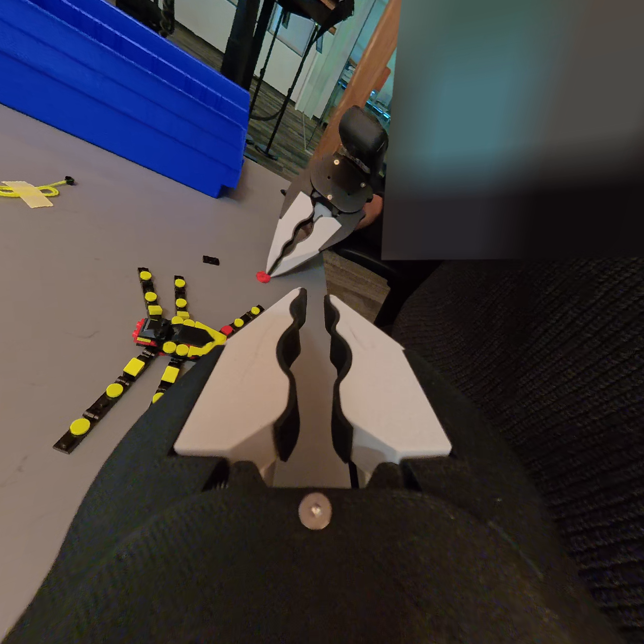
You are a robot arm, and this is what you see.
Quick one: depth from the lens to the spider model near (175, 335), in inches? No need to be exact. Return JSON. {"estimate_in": 8}
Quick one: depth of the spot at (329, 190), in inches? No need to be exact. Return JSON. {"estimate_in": 13}
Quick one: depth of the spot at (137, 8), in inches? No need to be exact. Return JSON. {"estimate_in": 89}
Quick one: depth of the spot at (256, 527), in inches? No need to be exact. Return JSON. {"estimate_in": 2}
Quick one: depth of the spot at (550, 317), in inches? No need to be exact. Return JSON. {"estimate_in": 7}
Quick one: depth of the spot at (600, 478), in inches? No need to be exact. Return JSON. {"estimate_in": 6}
